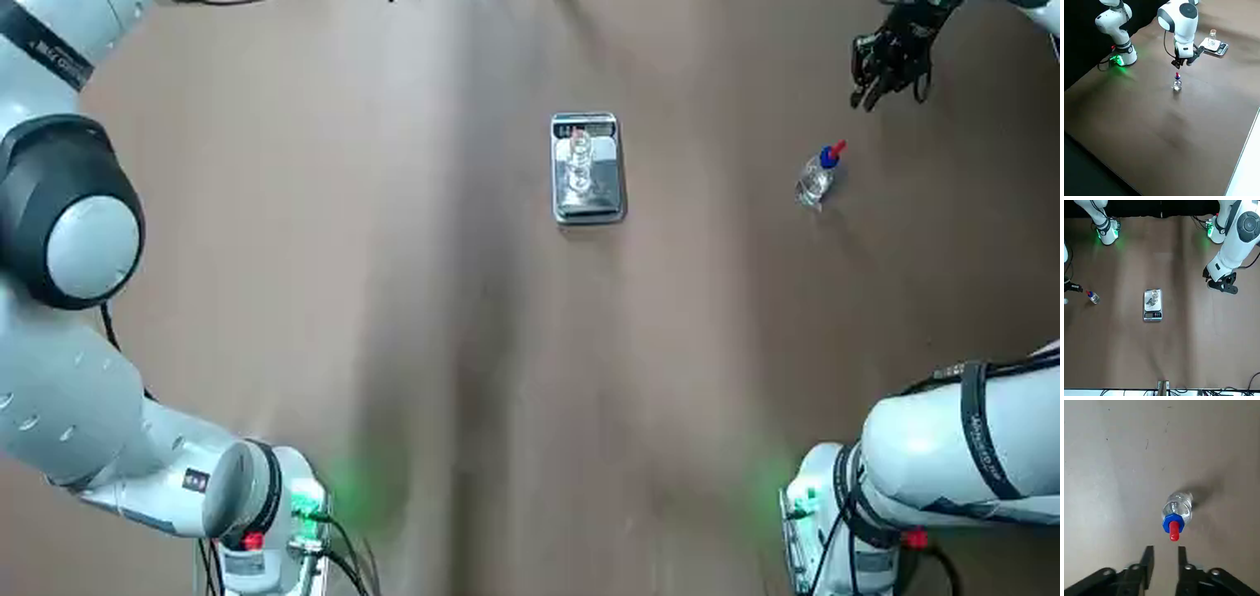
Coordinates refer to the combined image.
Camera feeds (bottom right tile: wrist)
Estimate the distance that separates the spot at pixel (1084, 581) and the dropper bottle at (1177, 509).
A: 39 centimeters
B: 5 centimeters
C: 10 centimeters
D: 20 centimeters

D

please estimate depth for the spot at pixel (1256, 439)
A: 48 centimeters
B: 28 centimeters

B

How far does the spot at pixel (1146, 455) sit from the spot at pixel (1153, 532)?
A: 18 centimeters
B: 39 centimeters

A

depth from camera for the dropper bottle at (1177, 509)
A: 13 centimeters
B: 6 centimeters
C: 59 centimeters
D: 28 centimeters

D

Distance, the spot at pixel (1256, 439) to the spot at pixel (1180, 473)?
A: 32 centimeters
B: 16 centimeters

B

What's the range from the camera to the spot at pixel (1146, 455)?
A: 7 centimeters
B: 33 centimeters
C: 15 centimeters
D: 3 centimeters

B

